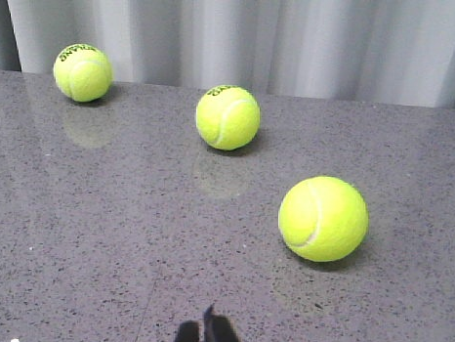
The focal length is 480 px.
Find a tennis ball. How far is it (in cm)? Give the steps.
Position in the image: (323, 215)
Opposite edges: (278, 218), (367, 218)
Size in pixels = 367 - 278 = 89 px
True size ≈ 6.6 cm
Distance = focal length × true size / size in pixels = 480 × 6.6 / 89 = 35.6 cm
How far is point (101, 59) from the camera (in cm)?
57.3
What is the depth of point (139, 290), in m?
0.360
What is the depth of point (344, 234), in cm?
35.5
